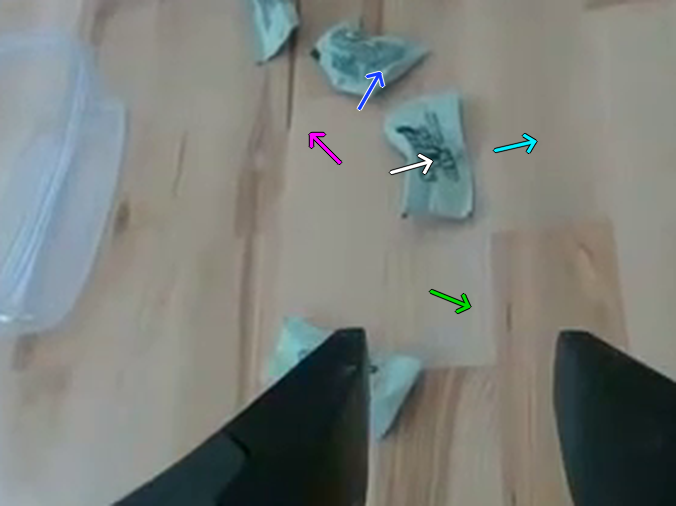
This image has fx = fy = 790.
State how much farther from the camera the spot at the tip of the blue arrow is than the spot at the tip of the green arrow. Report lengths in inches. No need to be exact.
~2 inches
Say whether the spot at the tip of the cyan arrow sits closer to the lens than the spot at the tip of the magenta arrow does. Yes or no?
yes
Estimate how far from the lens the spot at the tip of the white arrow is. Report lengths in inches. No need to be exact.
~12 inches
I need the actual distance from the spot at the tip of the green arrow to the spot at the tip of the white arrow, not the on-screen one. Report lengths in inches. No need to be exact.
~2 inches
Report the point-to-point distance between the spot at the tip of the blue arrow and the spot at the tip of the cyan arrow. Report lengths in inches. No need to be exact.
~3 inches
